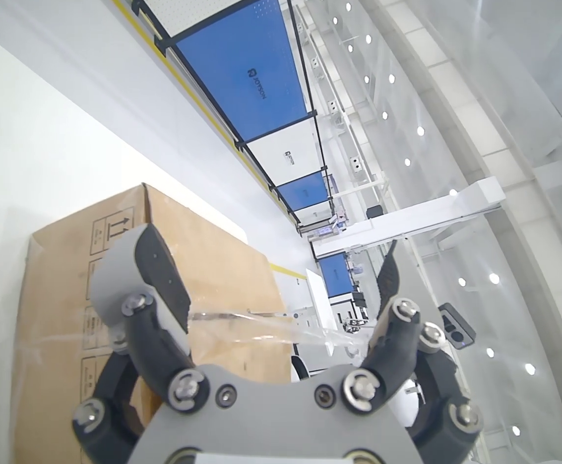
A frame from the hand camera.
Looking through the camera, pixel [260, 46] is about 2.07 m away.
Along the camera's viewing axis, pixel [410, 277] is 0.09 m out.
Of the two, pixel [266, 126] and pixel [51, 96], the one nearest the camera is pixel [51, 96].
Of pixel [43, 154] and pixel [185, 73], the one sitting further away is pixel [185, 73].
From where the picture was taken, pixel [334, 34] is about 6.99 m away.
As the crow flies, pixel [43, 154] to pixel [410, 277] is 0.40 m.
